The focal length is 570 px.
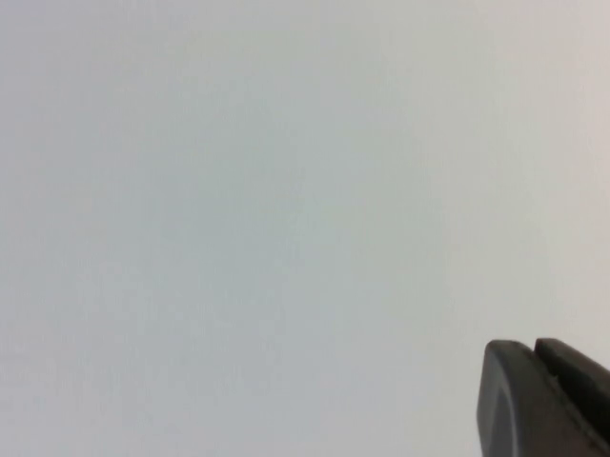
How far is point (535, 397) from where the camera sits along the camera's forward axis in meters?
0.09

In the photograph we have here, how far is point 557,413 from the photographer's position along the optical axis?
8.2cm

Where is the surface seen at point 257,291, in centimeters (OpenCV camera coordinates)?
(-2.9, 3.7, 38.5)

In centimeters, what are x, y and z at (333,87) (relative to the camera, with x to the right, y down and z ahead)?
(2.1, -10.1, 38.8)

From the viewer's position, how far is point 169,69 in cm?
38.7

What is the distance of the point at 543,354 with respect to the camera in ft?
0.34

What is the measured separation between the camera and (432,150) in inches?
15.23

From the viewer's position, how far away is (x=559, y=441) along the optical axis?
0.246 ft

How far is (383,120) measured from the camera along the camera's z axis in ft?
1.27

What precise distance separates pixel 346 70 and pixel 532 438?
34.2 cm

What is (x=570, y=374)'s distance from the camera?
0.310ft

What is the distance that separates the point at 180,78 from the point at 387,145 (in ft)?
0.48

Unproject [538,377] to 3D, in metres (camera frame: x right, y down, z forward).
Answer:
(0.038, 0.023, 0.093)

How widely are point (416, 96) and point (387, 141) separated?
36 millimetres

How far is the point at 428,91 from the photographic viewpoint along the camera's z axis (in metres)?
0.39
